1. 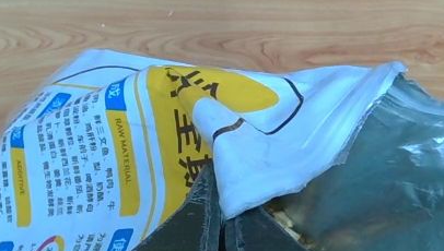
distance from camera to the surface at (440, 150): 175 mm
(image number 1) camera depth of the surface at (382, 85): 160 mm
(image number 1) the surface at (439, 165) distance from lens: 175 mm
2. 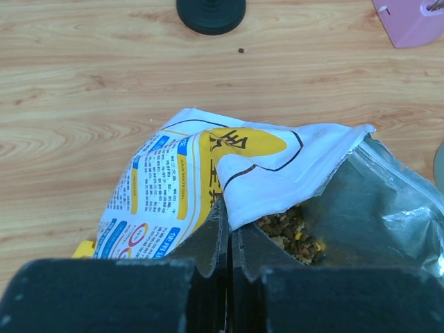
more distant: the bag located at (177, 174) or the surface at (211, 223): the bag located at (177, 174)
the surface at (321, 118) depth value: 445 mm
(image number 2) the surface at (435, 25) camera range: 447 mm
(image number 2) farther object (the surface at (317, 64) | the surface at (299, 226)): the surface at (317, 64)
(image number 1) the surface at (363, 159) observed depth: 172 mm
